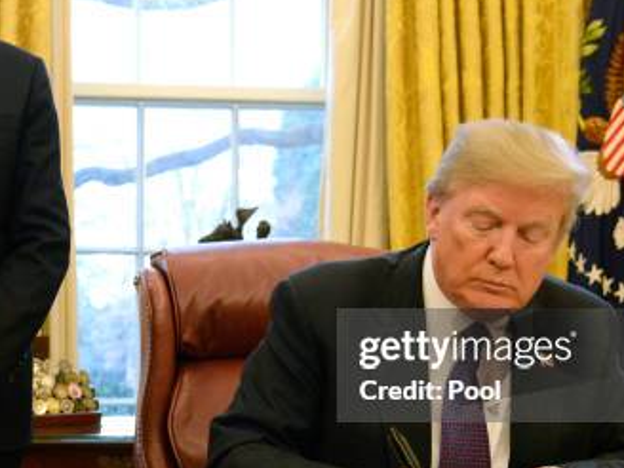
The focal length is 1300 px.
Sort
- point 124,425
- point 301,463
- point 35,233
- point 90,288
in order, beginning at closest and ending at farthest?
point 301,463
point 35,233
point 124,425
point 90,288

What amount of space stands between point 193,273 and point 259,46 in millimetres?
2040

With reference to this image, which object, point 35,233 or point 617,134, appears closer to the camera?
point 35,233

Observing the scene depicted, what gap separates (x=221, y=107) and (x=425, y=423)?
2.71 m

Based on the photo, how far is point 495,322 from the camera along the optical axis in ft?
6.18

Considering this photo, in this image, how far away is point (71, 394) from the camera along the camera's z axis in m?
3.46

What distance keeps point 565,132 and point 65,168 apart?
1571mm

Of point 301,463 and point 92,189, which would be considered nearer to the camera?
point 301,463

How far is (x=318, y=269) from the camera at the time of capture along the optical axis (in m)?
1.98

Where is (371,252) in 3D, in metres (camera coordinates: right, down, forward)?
(0.12, 0.04, 2.66)

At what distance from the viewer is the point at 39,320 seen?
7.22ft

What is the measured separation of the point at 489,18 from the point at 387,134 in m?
0.48

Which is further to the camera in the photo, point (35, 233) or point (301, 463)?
point (35, 233)

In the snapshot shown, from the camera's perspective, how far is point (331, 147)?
4.15m

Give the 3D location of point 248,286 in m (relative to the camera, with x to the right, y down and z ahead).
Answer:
(-0.12, 0.10, 2.50)

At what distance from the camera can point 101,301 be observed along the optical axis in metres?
4.24

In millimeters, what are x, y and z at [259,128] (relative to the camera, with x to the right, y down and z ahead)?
(-176, -355, 4376)

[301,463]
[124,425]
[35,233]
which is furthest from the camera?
[124,425]

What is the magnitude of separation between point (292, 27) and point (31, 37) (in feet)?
3.15

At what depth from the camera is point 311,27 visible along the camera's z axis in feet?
14.5

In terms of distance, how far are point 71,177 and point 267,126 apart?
75 cm

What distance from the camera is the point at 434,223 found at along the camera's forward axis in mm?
1860

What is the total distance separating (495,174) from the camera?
1.78 meters
